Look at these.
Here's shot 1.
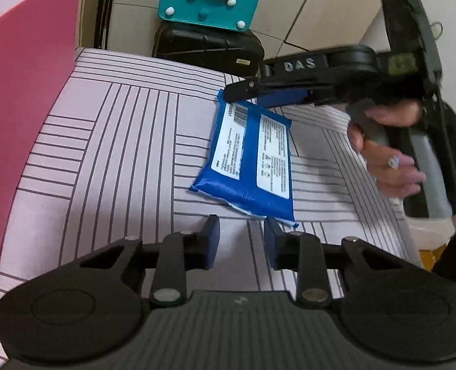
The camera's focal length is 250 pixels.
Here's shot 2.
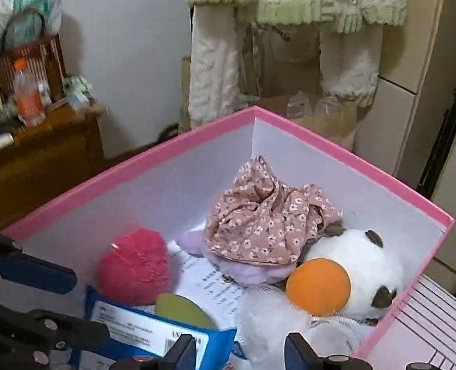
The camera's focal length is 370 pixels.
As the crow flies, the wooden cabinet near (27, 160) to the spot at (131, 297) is 764 mm.
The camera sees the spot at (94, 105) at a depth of 965 mm.
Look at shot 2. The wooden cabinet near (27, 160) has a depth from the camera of 884 mm.
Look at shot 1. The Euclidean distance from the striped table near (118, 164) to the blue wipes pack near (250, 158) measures 108 mm.
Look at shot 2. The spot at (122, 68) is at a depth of 1320 mm.
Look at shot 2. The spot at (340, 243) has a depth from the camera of 275 mm.
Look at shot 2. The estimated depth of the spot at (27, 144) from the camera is 864 mm.
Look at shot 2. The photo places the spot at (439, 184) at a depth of 939 mm.
